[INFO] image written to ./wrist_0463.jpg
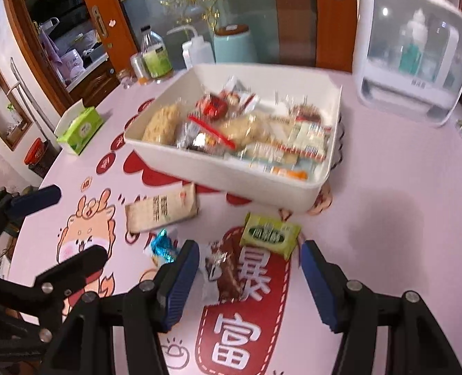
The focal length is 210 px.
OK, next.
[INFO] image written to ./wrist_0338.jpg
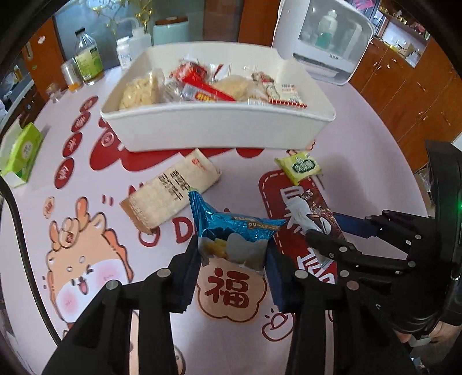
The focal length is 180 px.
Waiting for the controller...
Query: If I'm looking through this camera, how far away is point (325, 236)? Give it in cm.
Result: 14
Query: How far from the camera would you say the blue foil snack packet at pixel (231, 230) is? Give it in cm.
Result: 10
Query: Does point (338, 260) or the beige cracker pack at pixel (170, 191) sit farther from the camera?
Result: beige cracker pack at pixel (170, 191)
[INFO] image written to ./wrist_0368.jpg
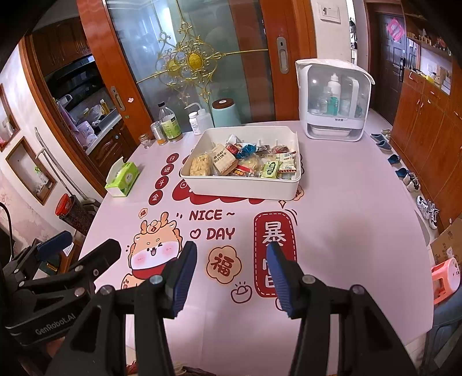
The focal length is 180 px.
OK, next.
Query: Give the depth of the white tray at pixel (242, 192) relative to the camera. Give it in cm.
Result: 46
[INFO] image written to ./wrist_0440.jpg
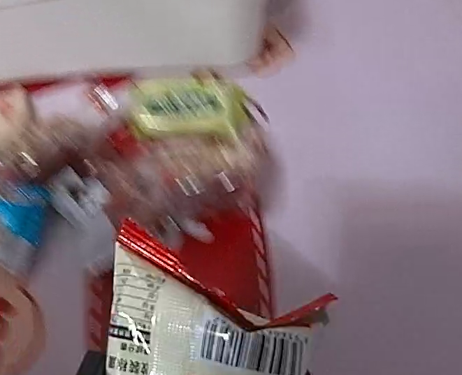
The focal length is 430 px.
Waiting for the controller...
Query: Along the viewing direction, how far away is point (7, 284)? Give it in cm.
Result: 22
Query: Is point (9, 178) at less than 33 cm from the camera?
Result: Yes
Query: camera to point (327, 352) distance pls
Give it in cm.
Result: 19
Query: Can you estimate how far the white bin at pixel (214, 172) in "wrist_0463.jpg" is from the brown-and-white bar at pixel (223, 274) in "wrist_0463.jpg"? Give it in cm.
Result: 13
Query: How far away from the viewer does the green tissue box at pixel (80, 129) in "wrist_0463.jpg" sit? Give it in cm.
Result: 46
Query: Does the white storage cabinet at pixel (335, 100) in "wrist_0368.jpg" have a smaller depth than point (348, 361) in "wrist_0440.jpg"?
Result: No
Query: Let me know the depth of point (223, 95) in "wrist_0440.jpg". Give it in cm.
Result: 27
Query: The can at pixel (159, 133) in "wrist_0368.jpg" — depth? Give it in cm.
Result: 73
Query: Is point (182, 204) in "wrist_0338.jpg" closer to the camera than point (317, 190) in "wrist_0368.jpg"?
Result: Yes
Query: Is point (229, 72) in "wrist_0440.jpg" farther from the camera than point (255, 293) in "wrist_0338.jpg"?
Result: Yes
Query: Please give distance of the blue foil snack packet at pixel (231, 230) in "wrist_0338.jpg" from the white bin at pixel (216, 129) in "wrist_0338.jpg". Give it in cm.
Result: 15
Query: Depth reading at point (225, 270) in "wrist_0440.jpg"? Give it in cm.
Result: 22
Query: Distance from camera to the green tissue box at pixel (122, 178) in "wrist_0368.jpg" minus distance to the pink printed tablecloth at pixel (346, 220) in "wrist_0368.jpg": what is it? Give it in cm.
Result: 19
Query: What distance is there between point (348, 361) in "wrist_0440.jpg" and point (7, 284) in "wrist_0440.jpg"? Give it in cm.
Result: 19
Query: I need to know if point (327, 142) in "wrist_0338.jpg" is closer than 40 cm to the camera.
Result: Yes
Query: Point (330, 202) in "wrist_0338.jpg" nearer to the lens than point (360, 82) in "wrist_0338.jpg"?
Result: Yes
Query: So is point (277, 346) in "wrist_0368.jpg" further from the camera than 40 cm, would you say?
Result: No
